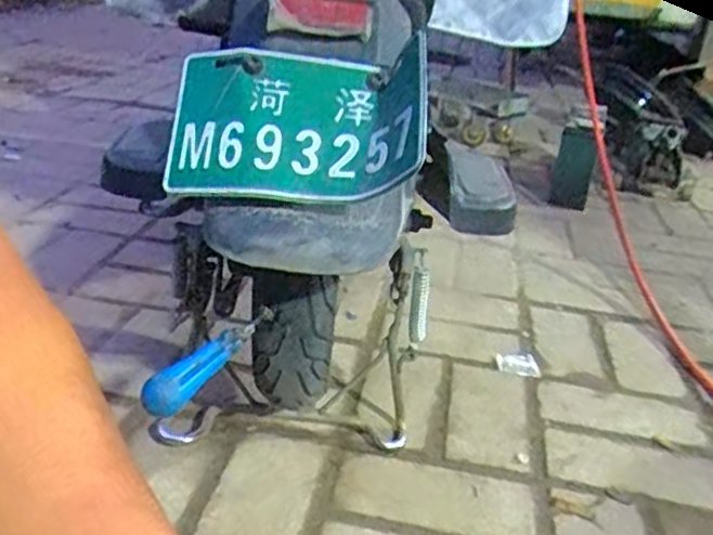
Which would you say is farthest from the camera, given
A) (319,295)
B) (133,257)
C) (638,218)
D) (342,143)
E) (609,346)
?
(638,218)

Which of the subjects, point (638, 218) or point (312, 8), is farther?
point (638, 218)

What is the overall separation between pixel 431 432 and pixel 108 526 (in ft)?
1.839

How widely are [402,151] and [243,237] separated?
109mm

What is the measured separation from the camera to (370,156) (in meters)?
0.451

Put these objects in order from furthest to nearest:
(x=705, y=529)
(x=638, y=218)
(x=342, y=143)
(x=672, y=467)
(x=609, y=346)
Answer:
1. (x=638, y=218)
2. (x=609, y=346)
3. (x=672, y=467)
4. (x=705, y=529)
5. (x=342, y=143)

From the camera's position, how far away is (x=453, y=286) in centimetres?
114.1

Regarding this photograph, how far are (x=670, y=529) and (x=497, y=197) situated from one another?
1.135ft

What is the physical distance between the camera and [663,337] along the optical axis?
1.021 m

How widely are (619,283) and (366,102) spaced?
2.713 feet

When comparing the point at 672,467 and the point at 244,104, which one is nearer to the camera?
the point at 244,104

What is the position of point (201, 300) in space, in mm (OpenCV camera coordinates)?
(-146, 31, 677)

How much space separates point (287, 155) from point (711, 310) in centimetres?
92.3

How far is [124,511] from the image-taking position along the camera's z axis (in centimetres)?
24.2

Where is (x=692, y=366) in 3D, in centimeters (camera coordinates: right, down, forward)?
(43.7, 12.9, 93.7)

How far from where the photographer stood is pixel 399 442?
2.386 feet

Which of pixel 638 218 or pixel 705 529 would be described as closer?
pixel 705 529

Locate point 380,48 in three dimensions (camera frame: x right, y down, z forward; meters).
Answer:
(0.016, -0.147, 0.482)

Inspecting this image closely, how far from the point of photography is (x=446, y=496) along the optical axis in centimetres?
67.2

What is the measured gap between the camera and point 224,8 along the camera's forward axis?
127.9 cm

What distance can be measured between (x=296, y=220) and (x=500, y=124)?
1.510 metres

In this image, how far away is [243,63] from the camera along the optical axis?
0.466 metres

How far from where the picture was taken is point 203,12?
1.291 metres
